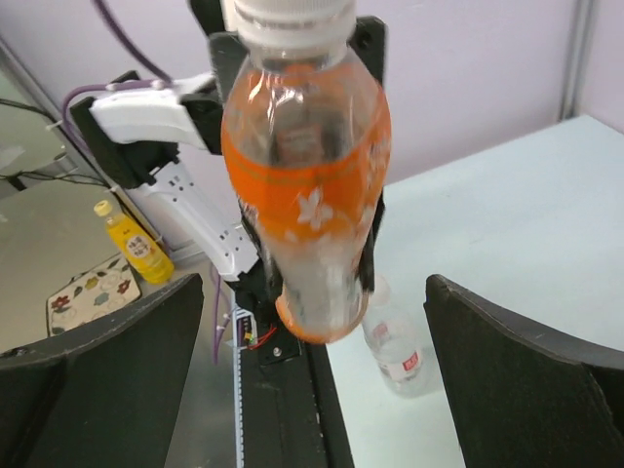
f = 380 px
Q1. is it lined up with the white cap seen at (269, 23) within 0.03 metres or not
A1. No.

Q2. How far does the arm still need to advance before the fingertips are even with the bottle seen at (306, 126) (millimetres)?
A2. ~18 millimetres.

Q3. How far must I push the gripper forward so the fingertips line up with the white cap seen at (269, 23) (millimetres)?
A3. ~28 millimetres.

